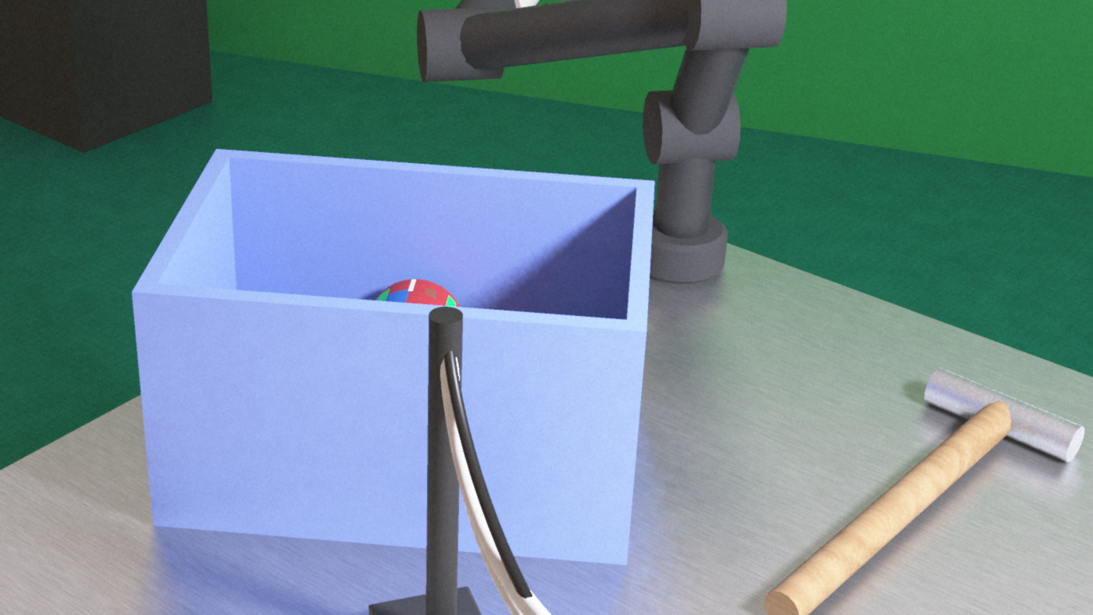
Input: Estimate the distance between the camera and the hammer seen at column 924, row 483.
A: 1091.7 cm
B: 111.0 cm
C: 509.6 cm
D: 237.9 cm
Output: B: 111.0 cm
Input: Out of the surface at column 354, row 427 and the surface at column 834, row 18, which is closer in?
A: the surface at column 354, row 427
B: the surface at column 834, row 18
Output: A: the surface at column 354, row 427
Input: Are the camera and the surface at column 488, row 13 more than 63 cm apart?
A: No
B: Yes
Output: B: Yes
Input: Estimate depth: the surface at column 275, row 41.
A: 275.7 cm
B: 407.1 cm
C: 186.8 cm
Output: B: 407.1 cm
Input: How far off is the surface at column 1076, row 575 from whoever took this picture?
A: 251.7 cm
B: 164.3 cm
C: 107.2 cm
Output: C: 107.2 cm
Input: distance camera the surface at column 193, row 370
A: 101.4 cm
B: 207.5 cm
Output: A: 101.4 cm
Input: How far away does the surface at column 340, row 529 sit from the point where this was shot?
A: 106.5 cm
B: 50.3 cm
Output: A: 106.5 cm
